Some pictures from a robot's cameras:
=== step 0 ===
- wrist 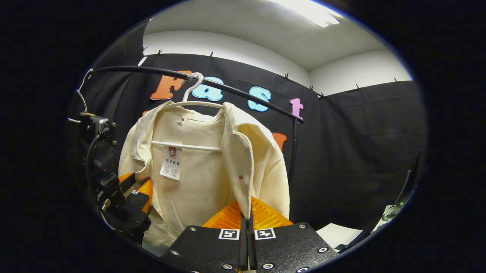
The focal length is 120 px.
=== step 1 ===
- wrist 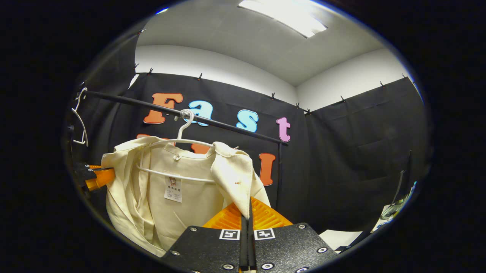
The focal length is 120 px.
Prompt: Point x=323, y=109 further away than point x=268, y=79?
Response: no

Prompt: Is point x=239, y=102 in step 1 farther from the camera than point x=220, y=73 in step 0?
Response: yes

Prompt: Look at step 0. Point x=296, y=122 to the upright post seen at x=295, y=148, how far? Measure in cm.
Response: around 12.2 cm

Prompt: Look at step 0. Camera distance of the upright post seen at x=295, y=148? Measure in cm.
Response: around 46.0 cm

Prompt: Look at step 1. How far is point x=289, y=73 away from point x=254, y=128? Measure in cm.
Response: around 232.9 cm

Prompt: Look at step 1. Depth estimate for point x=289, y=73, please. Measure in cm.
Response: around 233.0 cm

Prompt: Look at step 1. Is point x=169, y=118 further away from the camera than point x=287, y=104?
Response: no

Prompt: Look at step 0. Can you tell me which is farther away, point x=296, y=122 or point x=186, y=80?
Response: point x=296, y=122

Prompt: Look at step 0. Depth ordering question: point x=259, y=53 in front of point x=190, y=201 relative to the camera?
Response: no

